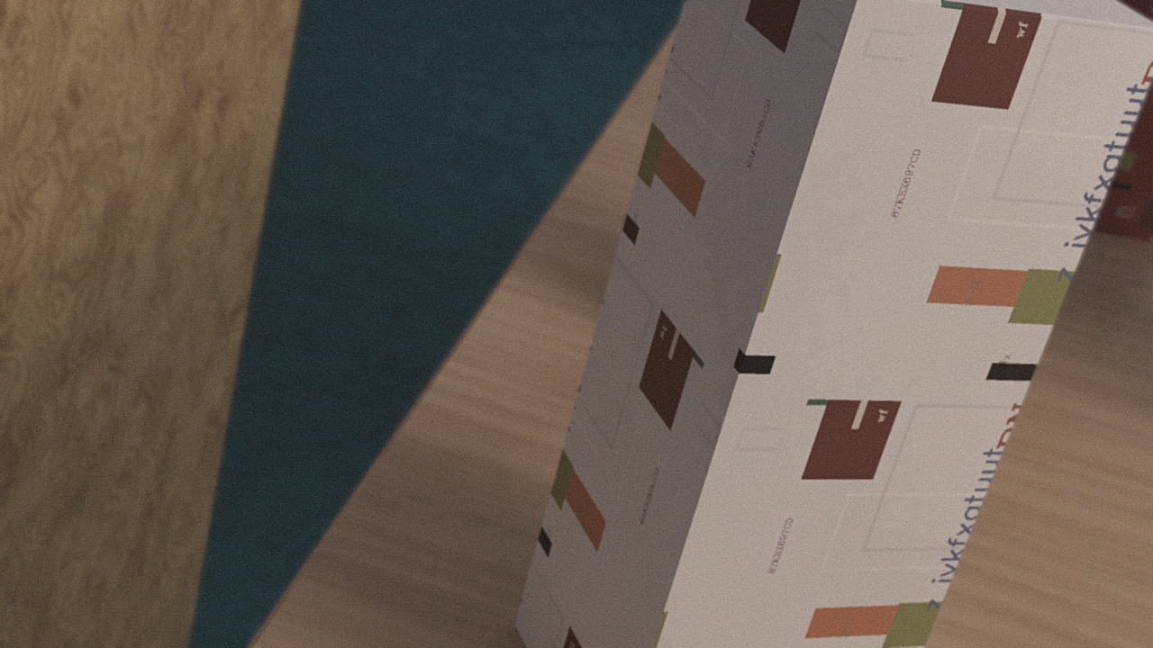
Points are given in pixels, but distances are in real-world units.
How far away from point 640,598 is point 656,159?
0.326 ft

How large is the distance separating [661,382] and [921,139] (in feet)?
0.27

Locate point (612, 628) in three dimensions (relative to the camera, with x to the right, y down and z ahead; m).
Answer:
(0.008, 0.071, 0.417)

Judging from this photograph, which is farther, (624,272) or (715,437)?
(624,272)

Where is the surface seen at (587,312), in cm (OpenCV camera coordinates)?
(0.4, -0.4, 64.9)

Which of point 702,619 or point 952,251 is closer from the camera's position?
point 952,251

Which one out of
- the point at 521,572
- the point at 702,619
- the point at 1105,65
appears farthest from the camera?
the point at 521,572

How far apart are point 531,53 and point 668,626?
3221 mm

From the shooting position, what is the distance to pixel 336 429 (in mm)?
2130

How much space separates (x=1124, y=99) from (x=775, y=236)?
0.259 ft

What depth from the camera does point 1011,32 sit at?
349 mm

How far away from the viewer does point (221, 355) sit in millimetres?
1158

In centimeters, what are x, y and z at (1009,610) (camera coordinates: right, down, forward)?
(12.9, 8.6, 53.6)

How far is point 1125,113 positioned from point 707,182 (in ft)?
0.29

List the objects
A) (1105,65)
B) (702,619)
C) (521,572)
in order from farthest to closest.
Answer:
(521,572)
(702,619)
(1105,65)

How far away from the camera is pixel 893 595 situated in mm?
418

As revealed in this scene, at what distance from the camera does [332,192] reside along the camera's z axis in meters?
2.74

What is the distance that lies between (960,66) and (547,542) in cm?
17.0

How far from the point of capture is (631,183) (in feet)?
2.54

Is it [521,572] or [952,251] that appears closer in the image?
[952,251]

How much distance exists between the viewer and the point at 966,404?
0.40 metres

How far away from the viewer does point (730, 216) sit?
0.37 metres

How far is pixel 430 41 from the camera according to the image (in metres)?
3.48
